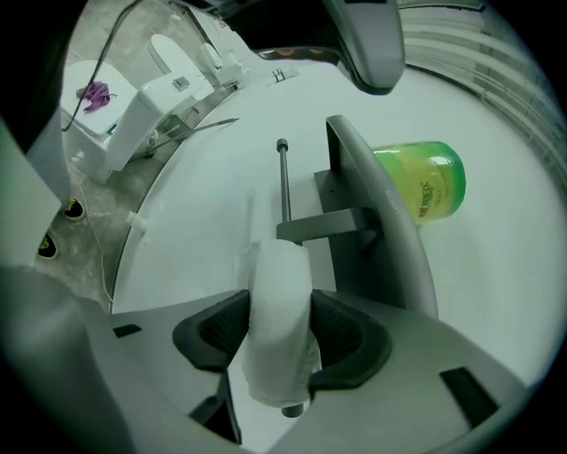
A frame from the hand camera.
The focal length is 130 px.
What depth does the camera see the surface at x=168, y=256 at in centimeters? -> 27.4 cm
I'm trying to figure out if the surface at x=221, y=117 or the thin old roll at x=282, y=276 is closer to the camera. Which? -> The thin old roll at x=282, y=276
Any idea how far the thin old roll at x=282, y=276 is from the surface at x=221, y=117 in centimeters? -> 114.7 cm
